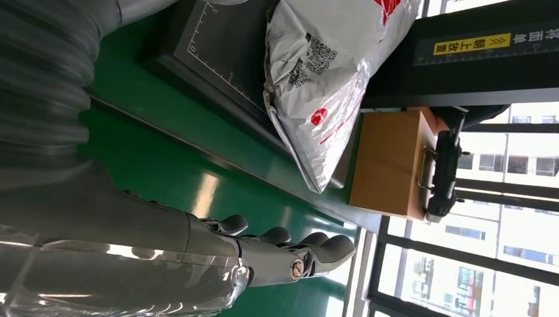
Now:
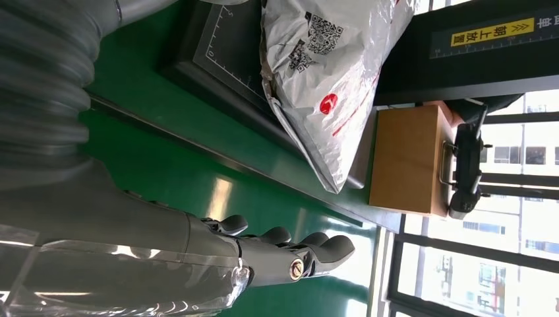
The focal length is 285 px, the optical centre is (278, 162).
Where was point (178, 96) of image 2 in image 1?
[160, 88]
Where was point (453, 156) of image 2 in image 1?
[433, 161]
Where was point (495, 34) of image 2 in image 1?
[474, 46]
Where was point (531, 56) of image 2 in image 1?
[506, 70]
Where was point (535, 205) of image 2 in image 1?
[515, 213]
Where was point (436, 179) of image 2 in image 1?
[414, 183]
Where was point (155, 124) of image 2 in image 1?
[134, 115]
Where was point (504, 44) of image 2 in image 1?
[482, 56]
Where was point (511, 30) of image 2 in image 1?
[489, 43]
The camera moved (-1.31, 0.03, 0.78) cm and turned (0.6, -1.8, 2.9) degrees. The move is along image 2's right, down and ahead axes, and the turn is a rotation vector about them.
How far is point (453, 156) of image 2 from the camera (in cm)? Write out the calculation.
Same point in image 1: (433, 161)
Lens distortion: small
Without the rotation = (433, 161) rotated by (-0.6, 1.8, -2.9) degrees = (445, 156)
Shift in x = 445 - 453 = -8 px, too small to triangulate
Depth ≈ 62.7 cm
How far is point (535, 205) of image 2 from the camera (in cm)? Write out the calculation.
Same point in image 1: (515, 213)
Lens distortion: small
Without the rotation = (515, 213) rotated by (-0.6, 1.8, -2.9) degrees = (533, 205)
Shift in x = 533 - 535 = -2 px, too small to triangulate
Depth ≈ 256.8 cm
